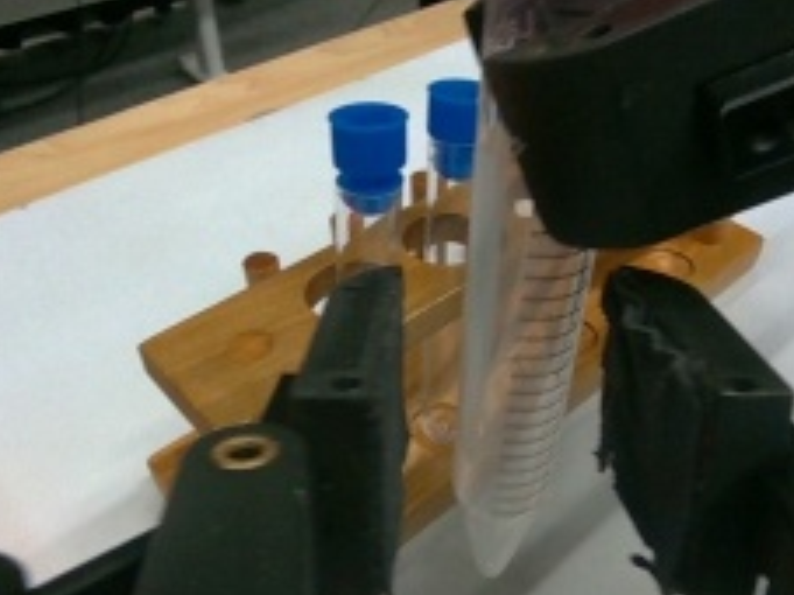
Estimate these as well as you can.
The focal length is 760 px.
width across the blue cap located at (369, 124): 1.4 centimetres
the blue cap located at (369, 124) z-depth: 15.4 centimetres
